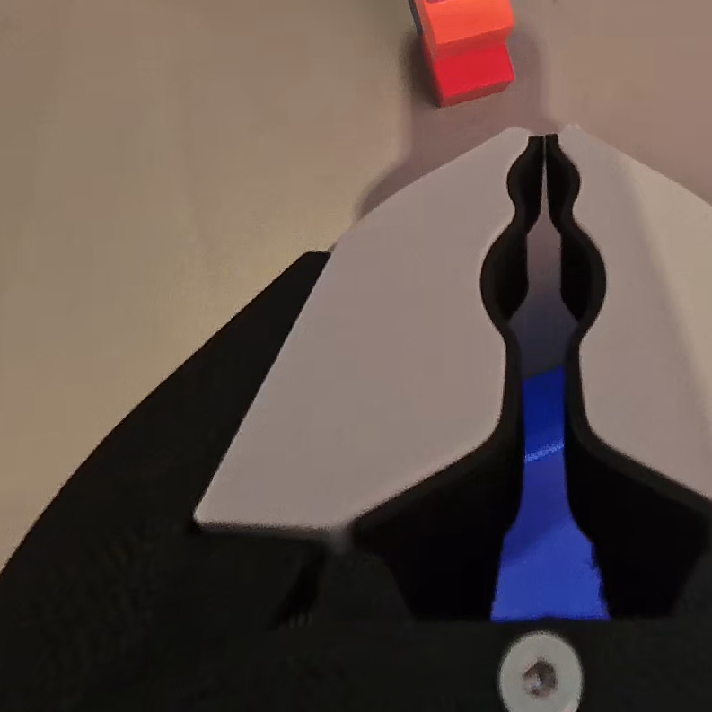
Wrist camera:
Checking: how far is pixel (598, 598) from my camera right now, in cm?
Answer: 27.9
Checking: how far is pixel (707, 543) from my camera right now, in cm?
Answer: 6.5
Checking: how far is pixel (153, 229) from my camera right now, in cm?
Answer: 26.7
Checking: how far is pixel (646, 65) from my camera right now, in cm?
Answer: 24.3
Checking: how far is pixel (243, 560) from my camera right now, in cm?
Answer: 7.2
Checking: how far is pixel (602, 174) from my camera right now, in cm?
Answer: 10.4
